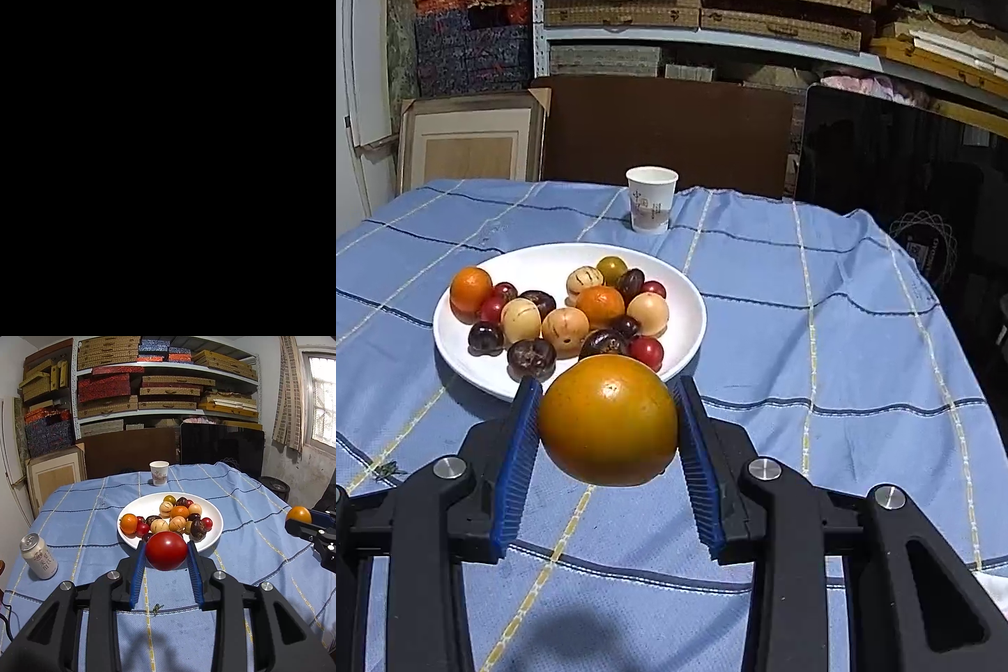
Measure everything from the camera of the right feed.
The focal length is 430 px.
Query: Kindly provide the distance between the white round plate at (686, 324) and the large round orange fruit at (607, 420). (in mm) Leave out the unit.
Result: 309
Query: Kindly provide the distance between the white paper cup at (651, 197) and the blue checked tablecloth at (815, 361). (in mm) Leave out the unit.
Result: 319
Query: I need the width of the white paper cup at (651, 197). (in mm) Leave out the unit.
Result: 62
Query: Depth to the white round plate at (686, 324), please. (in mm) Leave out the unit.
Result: 400
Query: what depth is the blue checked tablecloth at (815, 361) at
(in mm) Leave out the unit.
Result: 361
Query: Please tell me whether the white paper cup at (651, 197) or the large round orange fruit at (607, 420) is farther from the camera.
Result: white paper cup
